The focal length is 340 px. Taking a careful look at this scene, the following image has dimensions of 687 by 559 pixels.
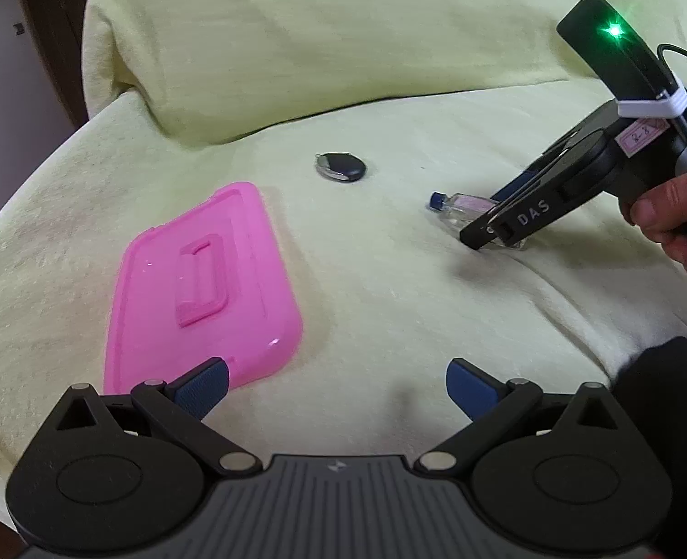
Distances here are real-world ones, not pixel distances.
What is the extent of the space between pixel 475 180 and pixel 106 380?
37.9cm

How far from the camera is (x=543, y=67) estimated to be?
45.9 centimetres

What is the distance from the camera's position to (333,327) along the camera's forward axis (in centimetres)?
23.1

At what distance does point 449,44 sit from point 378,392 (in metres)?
0.512

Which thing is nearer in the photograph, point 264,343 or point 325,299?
point 264,343

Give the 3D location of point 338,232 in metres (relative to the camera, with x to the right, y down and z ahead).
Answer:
(-0.004, -0.040, 0.289)

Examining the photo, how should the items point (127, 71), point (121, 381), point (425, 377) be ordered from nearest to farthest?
point (425, 377) → point (121, 381) → point (127, 71)

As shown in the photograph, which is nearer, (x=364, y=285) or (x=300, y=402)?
(x=300, y=402)

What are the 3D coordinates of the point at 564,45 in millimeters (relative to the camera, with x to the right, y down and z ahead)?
(417, -439, 421)

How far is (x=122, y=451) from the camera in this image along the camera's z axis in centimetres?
5.4

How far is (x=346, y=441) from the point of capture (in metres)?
0.180

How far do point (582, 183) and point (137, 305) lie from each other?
351 mm

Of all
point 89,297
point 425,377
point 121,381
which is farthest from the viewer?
point 89,297

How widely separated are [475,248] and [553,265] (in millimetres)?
63

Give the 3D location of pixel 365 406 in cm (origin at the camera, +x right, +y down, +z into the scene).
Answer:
(1.3, 7.5, 19.1)

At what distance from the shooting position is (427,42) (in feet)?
1.373

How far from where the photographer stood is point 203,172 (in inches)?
18.35

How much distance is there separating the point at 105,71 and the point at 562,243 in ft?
2.226

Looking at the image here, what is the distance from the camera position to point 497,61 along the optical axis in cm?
44.4

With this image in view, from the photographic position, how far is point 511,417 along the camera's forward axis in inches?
2.88

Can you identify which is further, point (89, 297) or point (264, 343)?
point (89, 297)

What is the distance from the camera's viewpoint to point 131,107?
0.430m

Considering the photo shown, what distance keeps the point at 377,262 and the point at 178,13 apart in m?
0.482
